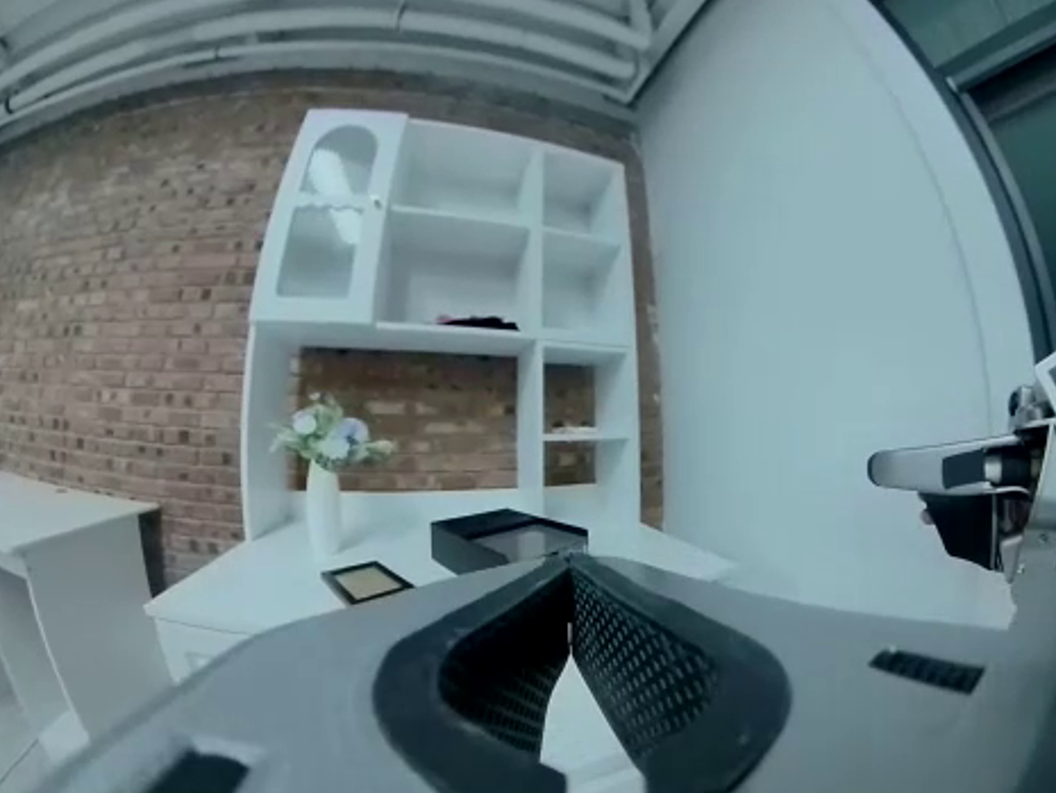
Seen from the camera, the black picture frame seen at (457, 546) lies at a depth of 0.56 m.
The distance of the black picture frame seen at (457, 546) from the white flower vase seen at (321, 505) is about 0.31 m.
